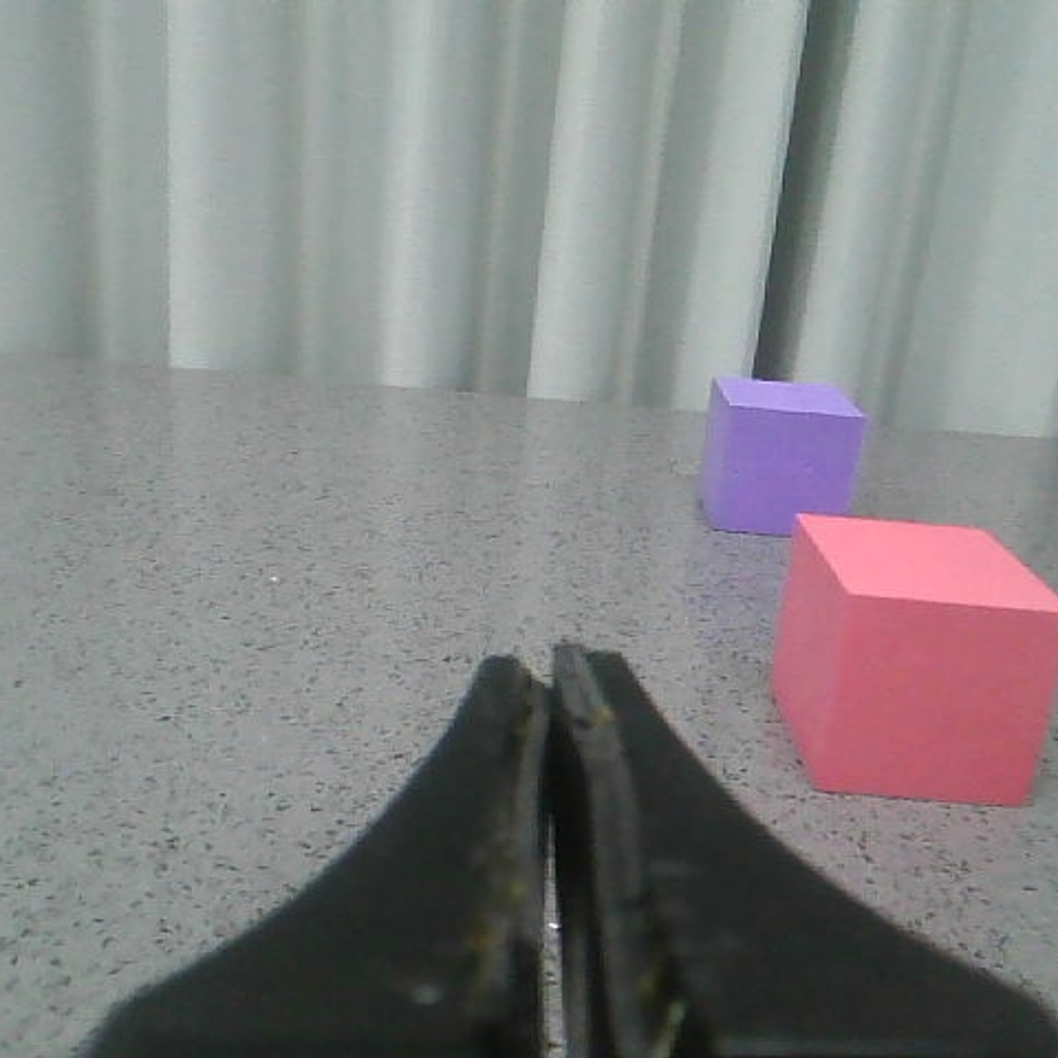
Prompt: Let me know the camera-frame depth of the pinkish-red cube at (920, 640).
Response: Roughly 287 millimetres from the viewpoint.

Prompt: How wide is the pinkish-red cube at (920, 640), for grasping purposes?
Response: It's about 81 millimetres across.

